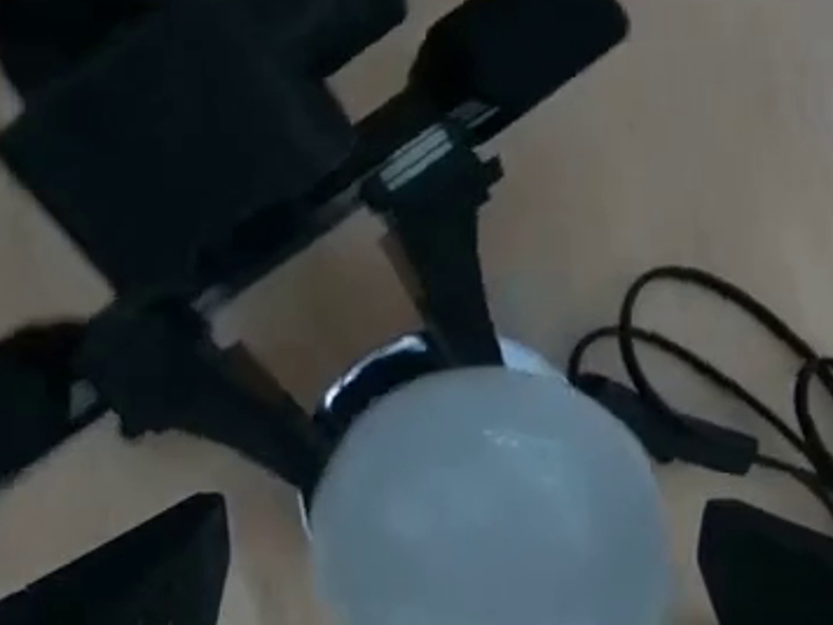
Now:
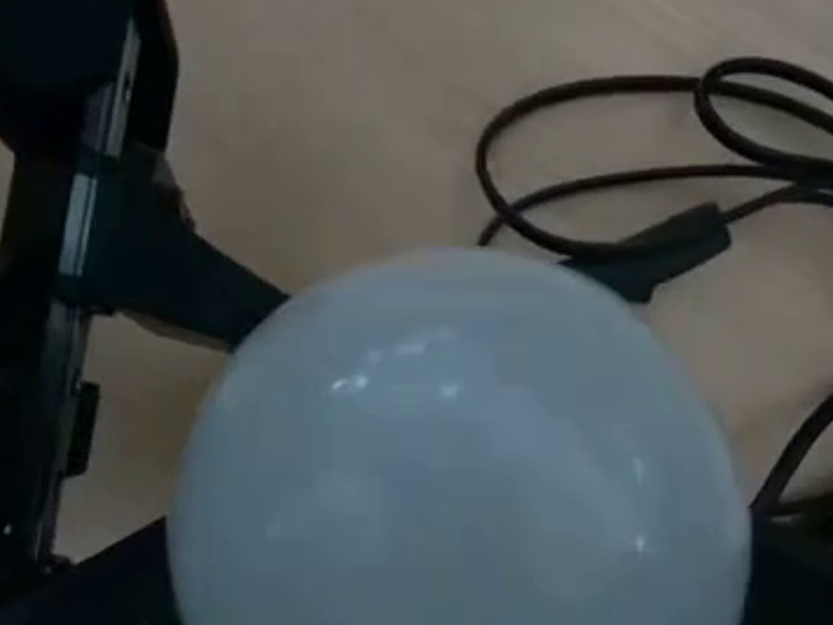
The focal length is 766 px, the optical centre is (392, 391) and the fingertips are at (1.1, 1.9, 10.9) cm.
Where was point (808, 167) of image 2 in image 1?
out of view
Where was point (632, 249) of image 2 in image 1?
[681, 422]
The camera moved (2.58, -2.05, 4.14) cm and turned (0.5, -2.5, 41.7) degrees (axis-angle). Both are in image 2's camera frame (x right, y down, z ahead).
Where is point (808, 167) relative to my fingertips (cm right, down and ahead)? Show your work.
Same point in image 1: out of view, so can't triangulate
Estimated depth ≈ 23.1 cm
Right of the camera ≈ 12.7 cm
Down from the camera ≈ -6.8 cm
From the fingertips = (right, down, depth) − fingertips = (12.7, -6.8, 23.1) − (1.1, 1.9, 10.9) = (11.6, -8.7, 12.2) cm
Is that point where the fingertips would close? no
